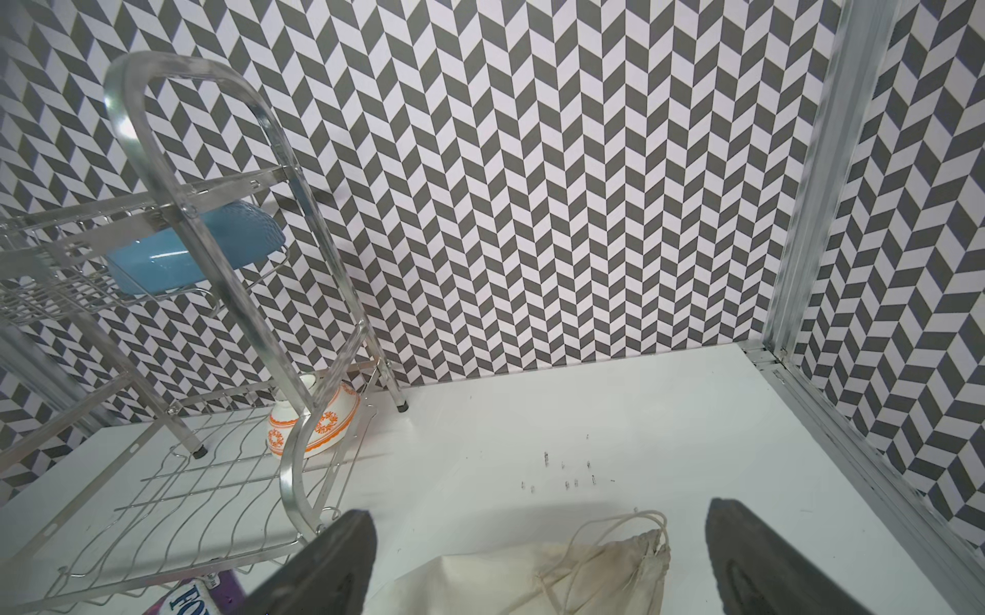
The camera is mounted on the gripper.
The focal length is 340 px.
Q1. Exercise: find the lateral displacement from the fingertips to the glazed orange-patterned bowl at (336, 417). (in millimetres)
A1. 239 millimetres to the left

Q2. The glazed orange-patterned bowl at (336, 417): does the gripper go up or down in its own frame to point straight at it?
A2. down

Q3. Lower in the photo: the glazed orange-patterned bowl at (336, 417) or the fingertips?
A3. the fingertips

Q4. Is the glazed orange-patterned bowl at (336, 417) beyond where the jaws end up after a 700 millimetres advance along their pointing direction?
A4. no

